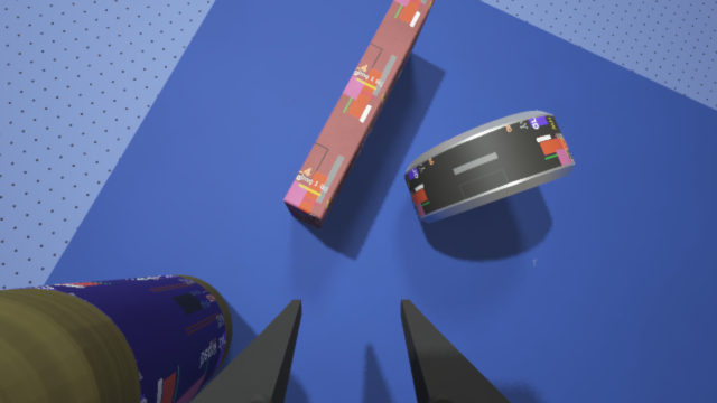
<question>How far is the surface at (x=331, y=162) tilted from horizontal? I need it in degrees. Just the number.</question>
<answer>0</answer>
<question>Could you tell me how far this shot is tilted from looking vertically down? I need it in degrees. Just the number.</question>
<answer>12</answer>
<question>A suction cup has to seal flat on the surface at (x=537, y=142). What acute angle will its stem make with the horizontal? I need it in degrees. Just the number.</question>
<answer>83</answer>
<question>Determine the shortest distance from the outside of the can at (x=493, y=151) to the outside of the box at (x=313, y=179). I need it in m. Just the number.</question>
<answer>0.03</answer>
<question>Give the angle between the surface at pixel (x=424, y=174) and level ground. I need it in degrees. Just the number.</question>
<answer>69</answer>
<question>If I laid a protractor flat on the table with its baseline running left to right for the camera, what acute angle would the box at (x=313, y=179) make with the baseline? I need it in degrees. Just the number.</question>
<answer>64</answer>
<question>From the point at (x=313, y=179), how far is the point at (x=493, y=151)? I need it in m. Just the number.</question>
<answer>0.09</answer>
